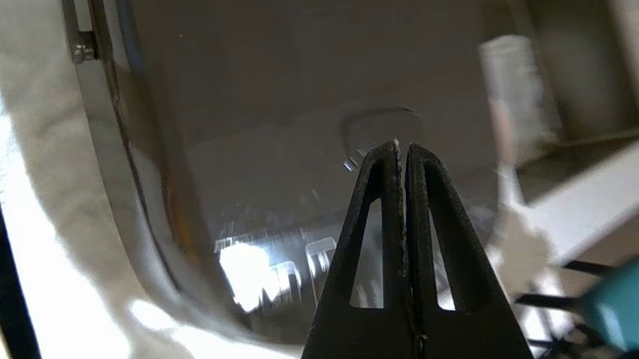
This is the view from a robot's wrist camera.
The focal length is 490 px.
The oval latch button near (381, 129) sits 285 millimetres from the camera.
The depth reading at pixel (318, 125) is 264 millimetres.
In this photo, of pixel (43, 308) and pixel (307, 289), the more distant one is pixel (43, 308).
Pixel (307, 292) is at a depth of 247 millimetres.
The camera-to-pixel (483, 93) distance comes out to 341 millimetres.
